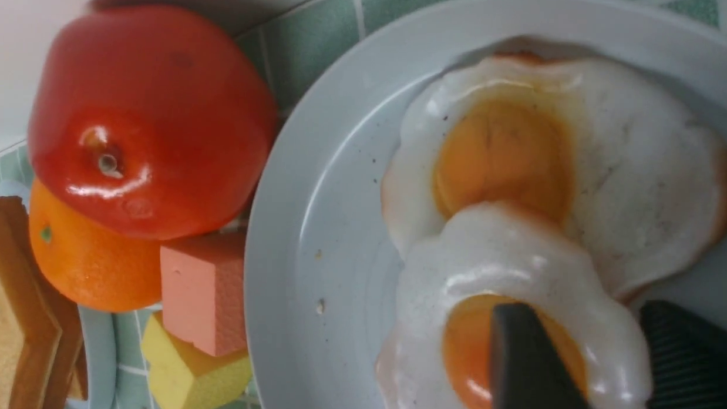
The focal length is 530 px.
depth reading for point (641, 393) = 3.9 inches.
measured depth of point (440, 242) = 5.0 inches.
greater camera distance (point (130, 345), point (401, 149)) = Point (130, 345).
